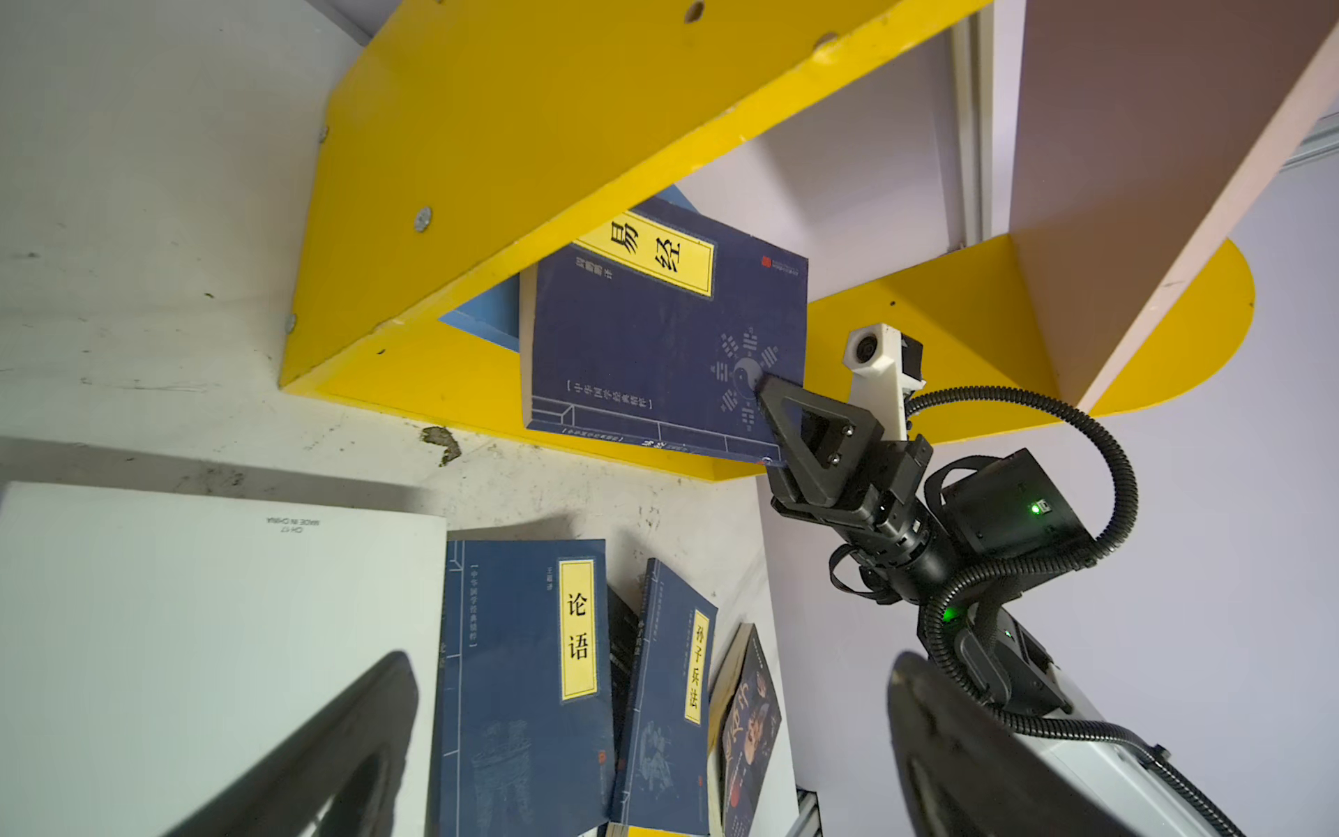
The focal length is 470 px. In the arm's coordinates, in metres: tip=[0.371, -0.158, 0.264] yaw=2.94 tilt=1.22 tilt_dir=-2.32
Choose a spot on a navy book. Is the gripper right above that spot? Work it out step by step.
Navy book: pixel (662, 309)
Spot straight below the gripper: (239, 677)
Gap right in the picture ≈ 0.082 m
Gap up in the picture ≈ 0.163 m
Picture right, in the arm's axes = (cos(yaw), sin(yaw)) = (cos(2.94), sin(2.94)) = (-0.980, 0.200)
Picture up, in the arm's axes = (-sin(yaw), cos(yaw)) = (-0.200, -0.980)
Move = gap right · picture right + gap up · picture up = 0.082 · (-0.980, 0.200) + 0.163 · (-0.200, -0.980) = (-0.113, -0.143) m
Goal = tip + move = (0.371, -0.158) + (-0.113, -0.143) = (0.258, -0.301) m
Distance to move = √((-0.113)² + (-0.143)²) = 0.182 m
Lined up (within 0.02 m)? 0.182 ≥ 0.02, so no
